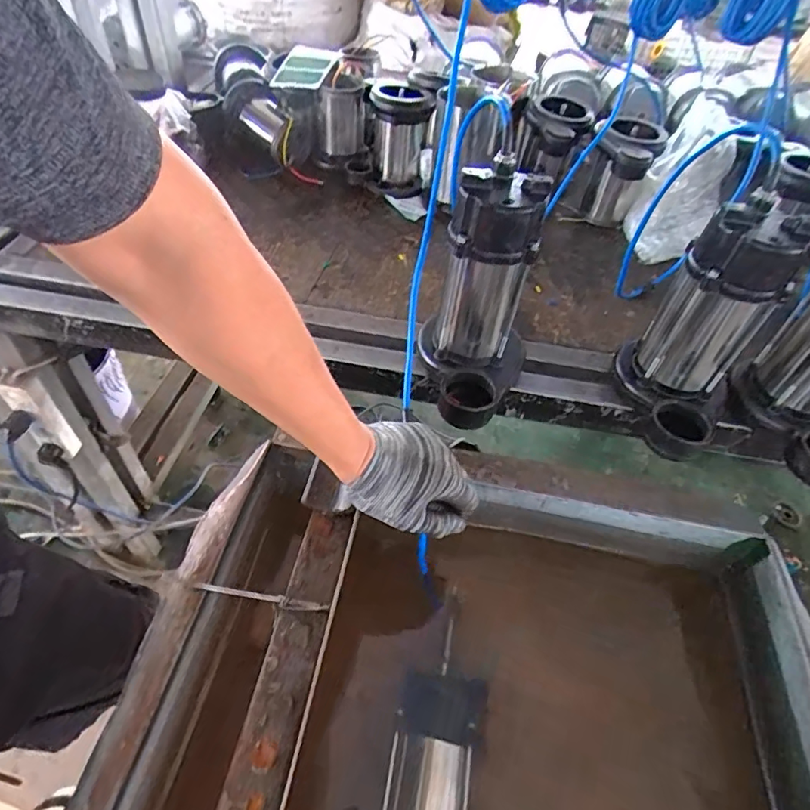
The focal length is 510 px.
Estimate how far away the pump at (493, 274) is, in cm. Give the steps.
Edge pixels: (504, 151), (457, 428)
Physical size: about 30.2 cm
Size in the image = sqrt((504 - 457)^2 + (428 - 151)^2) = 281 px
Depth = focal length * physical size / size in the image = 510 * 30.2 / 281 = 54.8 cm
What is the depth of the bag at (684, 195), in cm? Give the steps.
Edge pixels: (730, 115), (637, 258)
Physical size: about 29.3 cm
Size in the image = sqrt((730 - 637)^2 + (258 - 115)^2) = 171 px
Depth = focal length * physical size / size in the image = 510 * 29.3 / 171 = 87.4 cm
